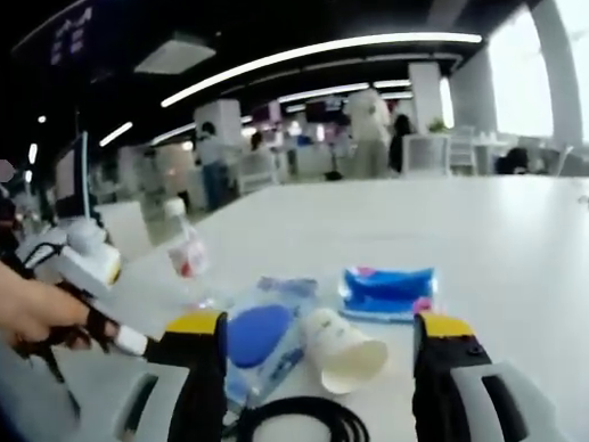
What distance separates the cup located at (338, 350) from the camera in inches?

roughly 6.9 inches

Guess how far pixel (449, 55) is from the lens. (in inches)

roughly 134.0 inches

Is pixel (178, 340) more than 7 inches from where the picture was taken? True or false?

false

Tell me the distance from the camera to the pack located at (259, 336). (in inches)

roughly 10.9 inches

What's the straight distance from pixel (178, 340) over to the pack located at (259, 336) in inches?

roughly 8.6 inches

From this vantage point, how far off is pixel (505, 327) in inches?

roughly 7.4 inches

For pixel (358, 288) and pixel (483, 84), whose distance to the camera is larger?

pixel (483, 84)

